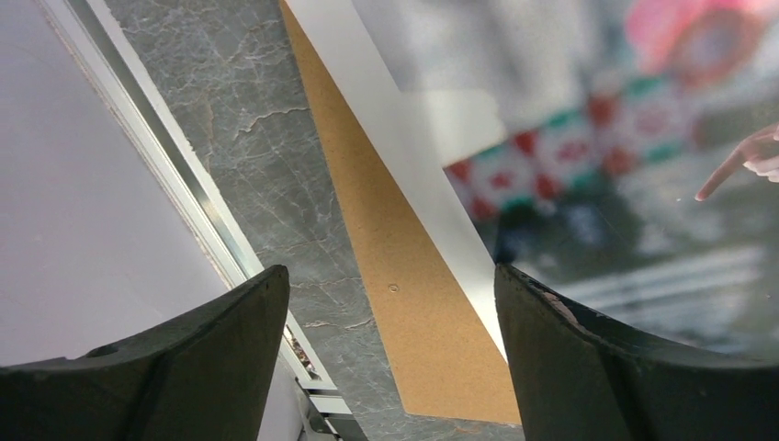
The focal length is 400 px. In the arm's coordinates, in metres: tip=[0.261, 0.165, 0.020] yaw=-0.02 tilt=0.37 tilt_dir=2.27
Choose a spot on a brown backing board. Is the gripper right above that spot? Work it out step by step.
Brown backing board: pixel (450, 369)
Spot straight below the gripper: (396, 255)
Offset right in the picture ≈ 0.025 m
Offset up in the picture ≈ -0.071 m
Picture right, in the arm's axes = (cos(yaw), sin(yaw)) = (cos(-0.02), sin(-0.02)) = (1.000, -0.020)
Picture up, in the arm's axes = (-sin(yaw), cos(yaw)) = (0.020, 1.000)
Move = offset right × picture right + offset up × picture up = 0.025 × (1.000, -0.020) + (-0.071) × (0.020, 1.000) = (0.024, -0.071) m
Goal = tip + move = (0.261, 0.165) + (0.024, -0.071) = (0.285, 0.094) m
Distance to move = √(0.024² + (-0.071)²) = 0.075 m
Lined up (within 0.02 m)? 0.075 ≥ 0.02, so no
